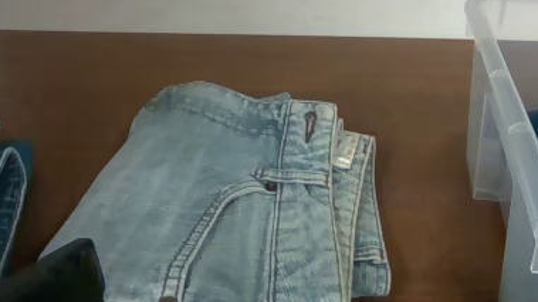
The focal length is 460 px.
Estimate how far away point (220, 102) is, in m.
0.375
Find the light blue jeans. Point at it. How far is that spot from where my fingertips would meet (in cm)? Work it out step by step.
Where the fingertips would meet: pixel (324, 262), depth ≈ 9.5 cm
Light blue jeans: pixel (224, 217), depth ≈ 29.5 cm
Ahead = object depth - fingertip depth = 29.5 - 9.5 = 20.0 cm
Right of the fingertips ≈ -6.6 cm
Down from the fingertips ≈ 4.2 cm
Straight-line distance = √(ahead² + right² + down²) = √(20.0² + (-6.6)² + 4.2²) = 21.5 cm
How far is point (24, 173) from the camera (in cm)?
33.2
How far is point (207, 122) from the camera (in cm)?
36.0
